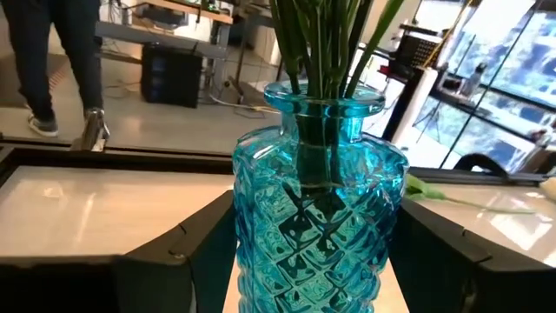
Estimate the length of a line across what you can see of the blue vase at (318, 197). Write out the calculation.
Physical size ≈ 5.2 cm
Opposite edges: (234, 197), (401, 197)
Size in pixels = 401 − 234 = 167 px
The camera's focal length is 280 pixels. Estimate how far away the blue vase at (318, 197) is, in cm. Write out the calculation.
Distance from the camera = focal length × physical size ÷ size in pixels = 280 × 5.2 ÷ 167 = 8.7 cm
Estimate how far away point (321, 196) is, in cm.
7.8
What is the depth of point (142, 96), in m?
2.55
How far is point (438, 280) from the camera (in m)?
0.07
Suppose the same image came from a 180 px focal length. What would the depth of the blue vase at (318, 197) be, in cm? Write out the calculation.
Distance from the camera = focal length × physical size ÷ size in pixels = 180 × 5.2 ÷ 167 = 5.6 cm
